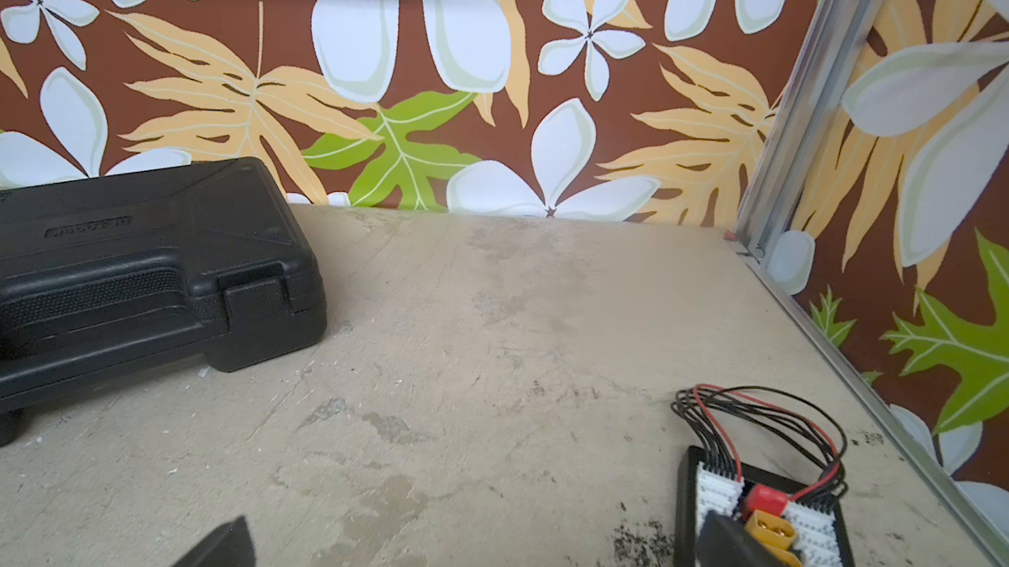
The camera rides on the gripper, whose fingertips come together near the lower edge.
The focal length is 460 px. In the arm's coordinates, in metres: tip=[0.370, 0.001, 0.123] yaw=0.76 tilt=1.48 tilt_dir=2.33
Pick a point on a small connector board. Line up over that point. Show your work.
Small connector board: pixel (825, 552)
Where the gripper would land: below the image
Error right in the image ~ 0.153 m
Error up in the image ~ 0.058 m
Image right, in the arm's axes = (cos(yaw), sin(yaw)) = (cos(0.76), sin(0.76)) = (0.725, 0.689)
Image up, in the arm's axes = (-sin(yaw), cos(yaw)) = (-0.689, 0.725)
Move = error right * image right + error up * image up = 0.153 * (0.725, 0.689) + 0.058 * (-0.689, 0.725) = (0.071, 0.147) m
Goal = tip + move = (0.370, 0.001) + (0.071, 0.147) = (0.441, 0.148) m
Length of the move = sqrt(0.071**2 + 0.147**2) = 0.163 m
Already lined up (within 0.02 m)? 0.163 >= 0.02, so no
